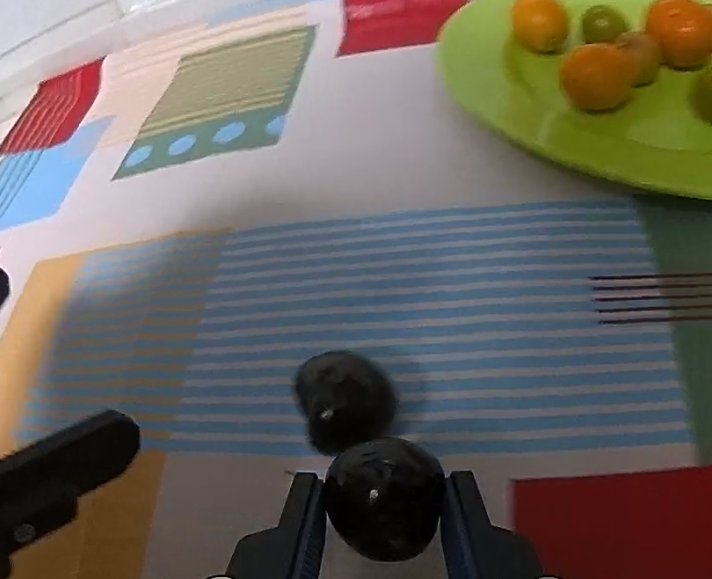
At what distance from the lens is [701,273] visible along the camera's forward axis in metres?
0.158

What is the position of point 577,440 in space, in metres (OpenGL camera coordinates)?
(0.061, -0.041, -0.136)

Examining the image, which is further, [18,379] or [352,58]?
[352,58]

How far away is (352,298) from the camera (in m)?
0.186

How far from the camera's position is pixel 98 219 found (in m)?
0.261

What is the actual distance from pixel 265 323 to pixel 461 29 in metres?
0.183

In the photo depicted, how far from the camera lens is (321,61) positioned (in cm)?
30.0

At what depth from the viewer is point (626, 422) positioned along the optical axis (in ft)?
0.444

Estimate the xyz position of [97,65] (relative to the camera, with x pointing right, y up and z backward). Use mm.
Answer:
(-211, 186, -380)

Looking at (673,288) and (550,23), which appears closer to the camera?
(673,288)

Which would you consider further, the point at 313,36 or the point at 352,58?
the point at 313,36

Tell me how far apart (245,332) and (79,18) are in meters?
0.363

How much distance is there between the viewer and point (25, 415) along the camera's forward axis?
192 millimetres

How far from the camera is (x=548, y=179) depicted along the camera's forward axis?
7.82 inches

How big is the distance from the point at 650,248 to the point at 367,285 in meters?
0.101

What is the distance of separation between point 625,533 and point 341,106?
227 millimetres

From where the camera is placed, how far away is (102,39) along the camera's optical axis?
374 mm

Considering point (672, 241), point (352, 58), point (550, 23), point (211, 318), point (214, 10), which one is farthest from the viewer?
point (214, 10)

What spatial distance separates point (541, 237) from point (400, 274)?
52 mm

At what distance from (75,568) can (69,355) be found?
0.091 meters

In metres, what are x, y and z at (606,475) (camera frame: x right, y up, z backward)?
(0.067, -0.049, -0.128)

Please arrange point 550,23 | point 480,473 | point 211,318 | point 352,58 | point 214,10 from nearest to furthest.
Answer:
point 480,473
point 211,318
point 550,23
point 352,58
point 214,10

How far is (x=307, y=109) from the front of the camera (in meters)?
0.270
